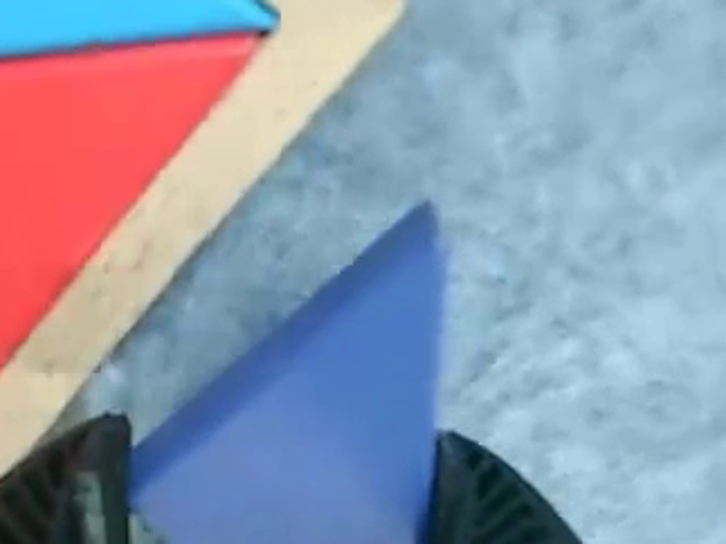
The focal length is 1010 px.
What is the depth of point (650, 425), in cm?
14.2
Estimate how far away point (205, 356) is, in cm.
13.8
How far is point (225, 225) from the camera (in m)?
0.130
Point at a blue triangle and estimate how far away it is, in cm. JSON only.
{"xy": [291, 477], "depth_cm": 11.7}
